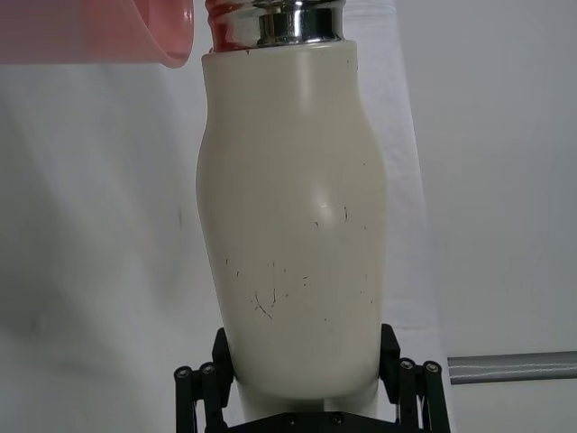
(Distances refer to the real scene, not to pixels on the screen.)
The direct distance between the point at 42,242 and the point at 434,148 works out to 0.61 m.
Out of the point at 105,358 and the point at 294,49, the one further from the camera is the point at 105,358.
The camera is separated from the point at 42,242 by 0.16 m.
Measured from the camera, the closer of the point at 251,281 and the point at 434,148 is the point at 251,281.
